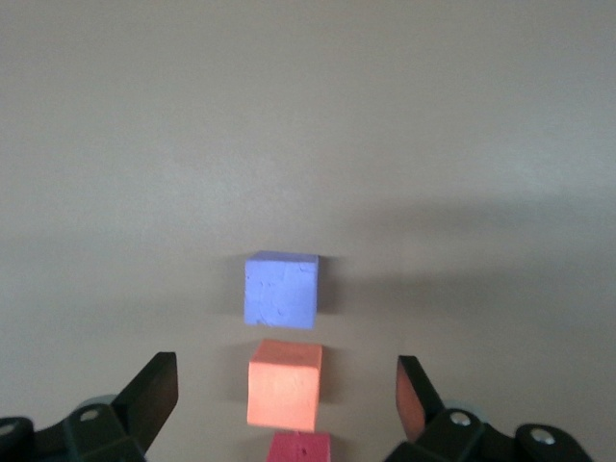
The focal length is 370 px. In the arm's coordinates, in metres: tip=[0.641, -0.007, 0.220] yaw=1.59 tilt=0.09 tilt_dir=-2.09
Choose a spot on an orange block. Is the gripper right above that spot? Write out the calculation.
Orange block: at (284, 386)
Where the gripper would land: (313, 298)
Error right in the image ≈ -0.028 m
Error up in the image ≈ -0.081 m
Image right, in the arm's axes = (cos(yaw), sin(yaw)) = (cos(1.59), sin(1.59)) = (-0.019, 1.000)
Image up, in the arm's axes = (-sin(yaw), cos(yaw)) = (-1.000, -0.019)
Move = error right · image right + error up · image up = -0.028 · (-0.019, 1.000) + (-0.081) · (-1.000, -0.019) = (0.082, -0.026) m
Goal = tip + move = (0.641, -0.007) + (0.082, -0.026) = (0.723, -0.033) m
Length of the move = √(0.082² + (-0.026)²) = 0.086 m
Lined up (within 0.02 m)? 0.086 ≥ 0.02, so no
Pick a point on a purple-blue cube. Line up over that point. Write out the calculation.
Purple-blue cube: at (281, 290)
Where the gripper would land: (313, 298)
Error right in the image ≈ -0.028 m
Error up in the image ≈ 0.008 m
Image right, in the arm's axes = (cos(yaw), sin(yaw)) = (cos(1.59), sin(1.59)) = (-0.019, 1.000)
Image up, in the arm's axes = (-sin(yaw), cos(yaw)) = (-1.000, -0.019)
Move = error right · image right + error up · image up = -0.028 · (-0.019, 1.000) + 0.008 · (-1.000, -0.019) = (-0.007, -0.028) m
Goal = tip + move = (0.641, -0.007) + (-0.007, -0.028) = (0.634, -0.035) m
Length of the move = √((-0.007)² + (-0.028)²) = 0.029 m
Lined up already (within 0.02 m)? 0.029 ≥ 0.02, so no
